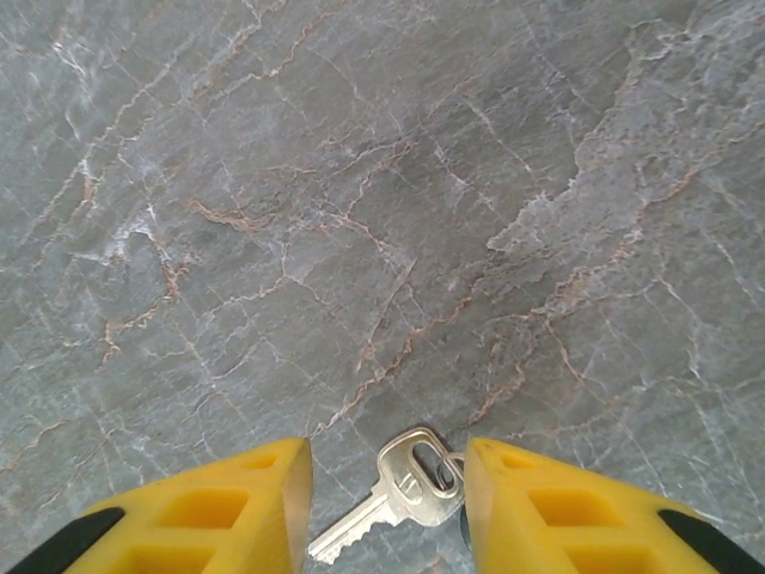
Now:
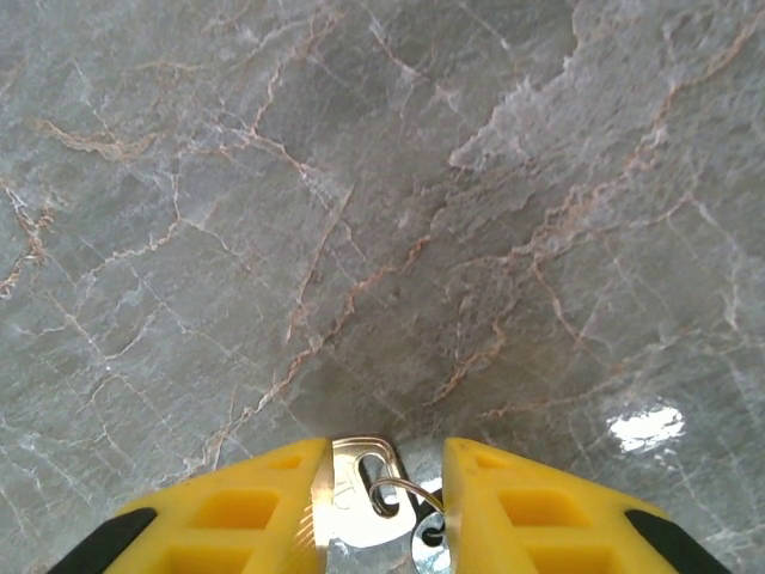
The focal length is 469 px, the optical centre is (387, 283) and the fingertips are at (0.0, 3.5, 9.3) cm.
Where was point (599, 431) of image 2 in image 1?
[597, 453]
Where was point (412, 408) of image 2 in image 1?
[451, 429]
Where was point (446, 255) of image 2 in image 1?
[482, 312]
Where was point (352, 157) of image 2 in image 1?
[416, 238]
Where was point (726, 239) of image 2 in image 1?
[688, 310]
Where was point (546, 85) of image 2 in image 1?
[557, 197]
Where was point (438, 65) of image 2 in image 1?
[481, 179]
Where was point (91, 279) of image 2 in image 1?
[211, 316]
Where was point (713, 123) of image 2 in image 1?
[673, 228]
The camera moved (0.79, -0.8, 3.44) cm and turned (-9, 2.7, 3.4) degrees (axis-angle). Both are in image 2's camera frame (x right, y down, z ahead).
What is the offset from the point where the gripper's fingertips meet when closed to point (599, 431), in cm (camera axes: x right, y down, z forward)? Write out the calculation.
In image 1: (597, 453)
Lens distortion: small
With the camera's turn undone = (597, 453) rotated by (9, -2.7, -3.4) degrees = (570, 360)
Disparity in y = 360 - 431 = -71 px
Pixels from centre = 360 - 283 = 77 px
Depth = (focal length * move down - pixels from centre * move ahead) / disparity = (469 * (-0.8) - 77 * 3.44) / (-71) = (-375.2 - 264.88) / (-71) = -640.08 / (-71) = 9.0 cm
Right of the camera = (x - centre x) * depth / focal length = (599 - 387) * 9.0 / 469 = 4.1 cm
Down from the camera = (y - centre y) * depth / focal length = (431 - 283) * 9.0 / 469 = 2.8 cm
Offset = (right, down, depth) - fingertips = (4.1, 2.8, 9.0) - (0.0, 3.5, 9.3) = (4.1, -0.7, -0.3) cm
Between the fingers? maybe
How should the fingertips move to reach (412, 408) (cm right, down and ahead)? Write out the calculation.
In image 1: (451, 429)
Lens distortion: small
With the camera's turn undone = (451, 429) rotated by (9, -2.7, -3.4) degrees = (433, 348)
Disparity in y = 348 - 408 = -60 px
Pixels from centre = 348 - 283 = 65 px
Depth = (focal length * move down - pixels from centre * move ahead) / disparity = (469 * (-0.8) - 65 * 3.44) / (-60) = (-375.2 - 223.6) / (-60) = -598.8 / (-60) = 10.0 cm
Right of the camera = (x - centre x) * depth / focal length = (412 - 387) * 10.0 / 469 = 0.5 cm
Down from the camera = (y - centre y) * depth / focal length = (408 - 283) * 10.0 / 469 = 2.7 cm
Offset = (right, down, depth) - fingertips = (0.5, 2.7, 10.0) - (0.0, 3.5, 9.3) = (0.5, -0.8, 0.7) cm
Between the fingers? maybe
